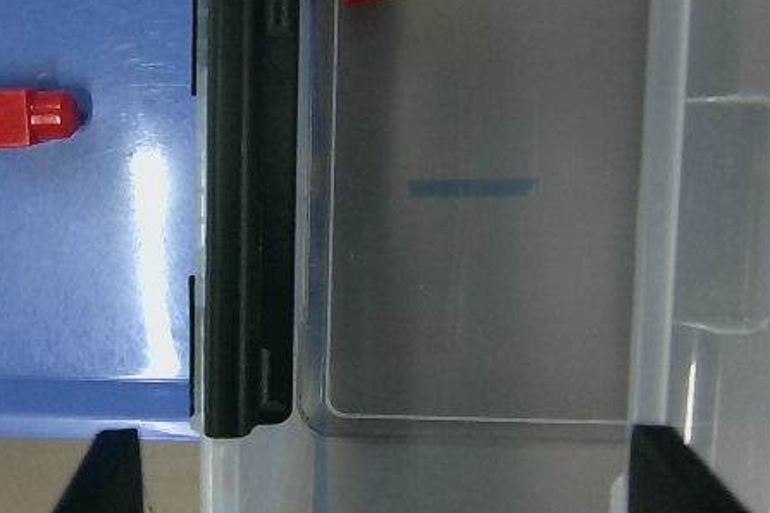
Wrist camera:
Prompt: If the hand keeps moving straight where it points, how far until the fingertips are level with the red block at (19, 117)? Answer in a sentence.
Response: Measured along the approach axis, the fingertips are short of the red block at (19, 117) by 11 inches.

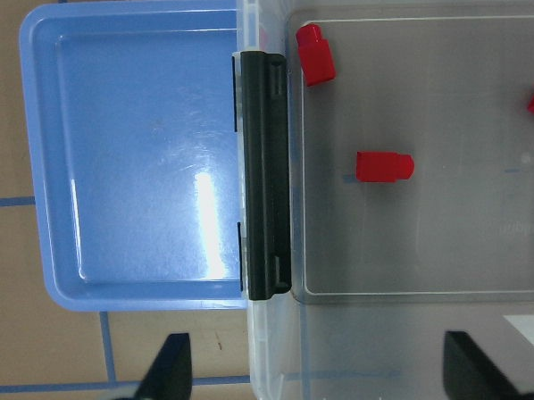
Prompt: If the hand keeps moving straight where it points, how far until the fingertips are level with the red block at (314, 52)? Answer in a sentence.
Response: Measured along the approach axis, the fingertips are short of the red block at (314, 52) by 11 inches.

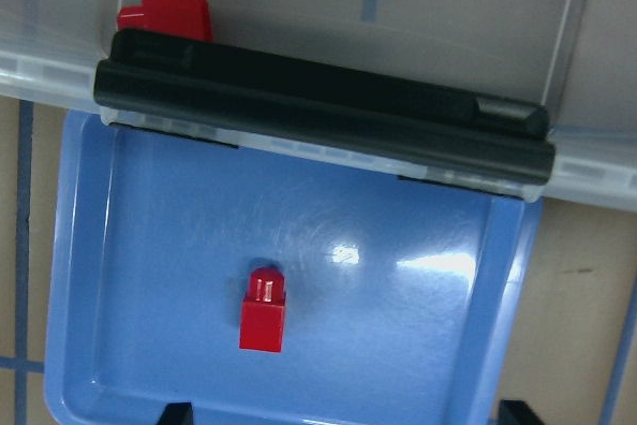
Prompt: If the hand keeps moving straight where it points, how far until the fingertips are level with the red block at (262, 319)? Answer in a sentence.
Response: Measured along the approach axis, the fingertips are short of the red block at (262, 319) by 8 inches.

